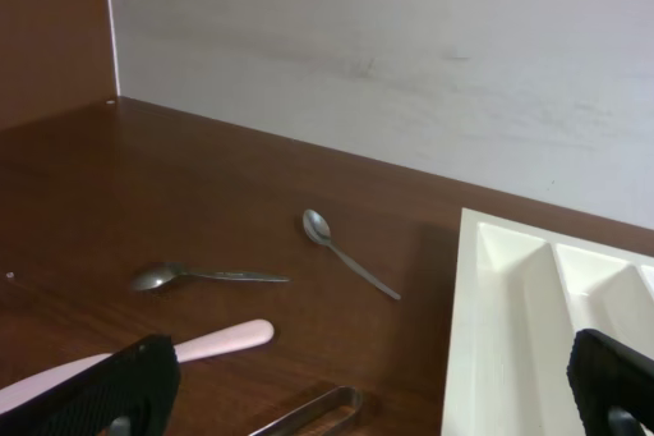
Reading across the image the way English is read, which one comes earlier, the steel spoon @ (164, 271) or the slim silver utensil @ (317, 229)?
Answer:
the steel spoon
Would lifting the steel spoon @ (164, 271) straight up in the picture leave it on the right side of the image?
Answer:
no
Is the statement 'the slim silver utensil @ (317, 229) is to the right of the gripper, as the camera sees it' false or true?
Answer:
false
